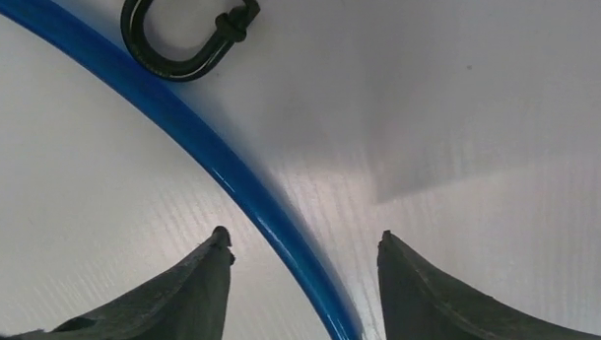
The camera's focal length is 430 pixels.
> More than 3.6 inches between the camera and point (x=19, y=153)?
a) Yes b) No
a) Yes
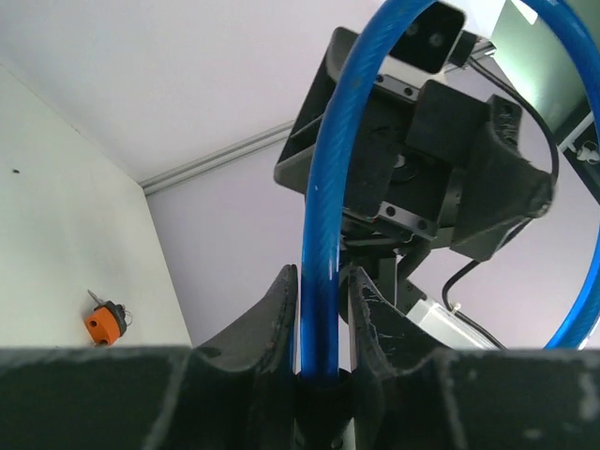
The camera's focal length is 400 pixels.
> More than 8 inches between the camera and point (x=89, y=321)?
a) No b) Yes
b) Yes
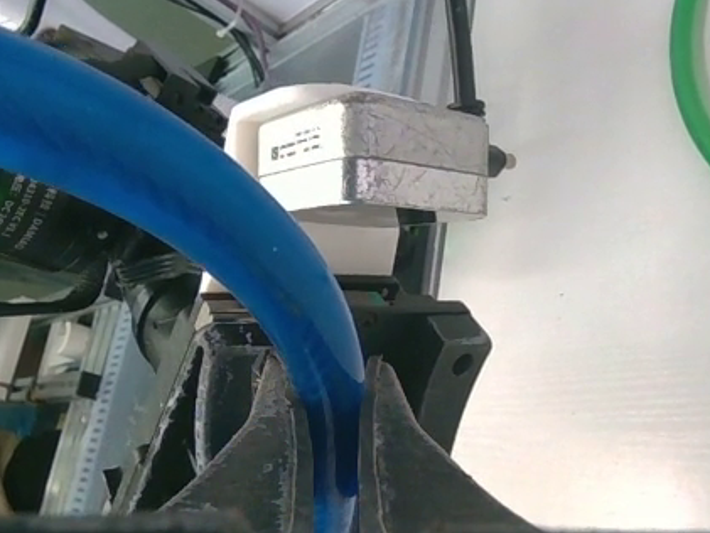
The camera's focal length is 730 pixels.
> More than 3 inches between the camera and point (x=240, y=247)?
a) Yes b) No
a) Yes
